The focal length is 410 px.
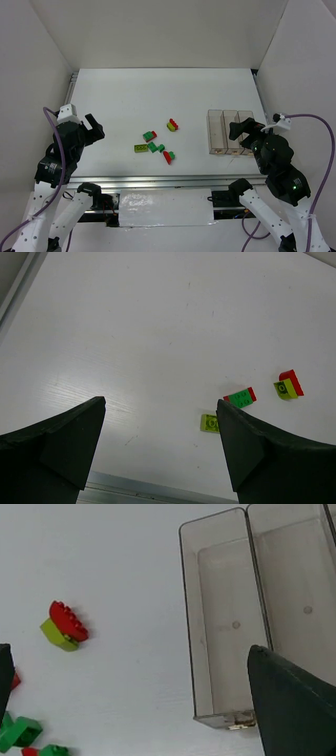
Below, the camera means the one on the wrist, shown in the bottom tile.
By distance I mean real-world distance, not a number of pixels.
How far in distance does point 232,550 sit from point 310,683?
417 millimetres

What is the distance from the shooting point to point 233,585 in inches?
19.36

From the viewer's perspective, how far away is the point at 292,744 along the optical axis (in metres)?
0.109

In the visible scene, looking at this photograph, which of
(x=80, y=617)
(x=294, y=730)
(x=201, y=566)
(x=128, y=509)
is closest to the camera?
(x=294, y=730)

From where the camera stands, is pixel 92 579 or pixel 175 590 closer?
pixel 175 590

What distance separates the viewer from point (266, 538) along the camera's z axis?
19.58 inches

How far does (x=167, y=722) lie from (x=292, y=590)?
20.2 cm

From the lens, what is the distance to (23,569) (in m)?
0.635

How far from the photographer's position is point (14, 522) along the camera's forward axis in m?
0.686

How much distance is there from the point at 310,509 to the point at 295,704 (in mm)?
415

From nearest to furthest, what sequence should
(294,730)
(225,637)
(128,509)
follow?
(294,730) < (225,637) < (128,509)

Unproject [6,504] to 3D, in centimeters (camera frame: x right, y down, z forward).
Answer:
(-29.2, -22.7, 71.5)

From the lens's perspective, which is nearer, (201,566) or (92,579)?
(201,566)

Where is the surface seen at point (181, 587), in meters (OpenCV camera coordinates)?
(0.017, -0.054, 0.518)

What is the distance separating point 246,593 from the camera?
0.483 m

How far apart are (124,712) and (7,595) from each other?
0.284m

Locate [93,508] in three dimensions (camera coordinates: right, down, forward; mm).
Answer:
(-117, -189, 626)

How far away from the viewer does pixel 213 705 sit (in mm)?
453

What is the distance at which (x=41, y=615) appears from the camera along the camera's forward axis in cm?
58.7

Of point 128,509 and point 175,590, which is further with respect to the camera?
point 128,509

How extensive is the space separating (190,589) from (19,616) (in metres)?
0.272

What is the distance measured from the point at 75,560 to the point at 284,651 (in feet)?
1.083

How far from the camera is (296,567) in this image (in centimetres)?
47.1
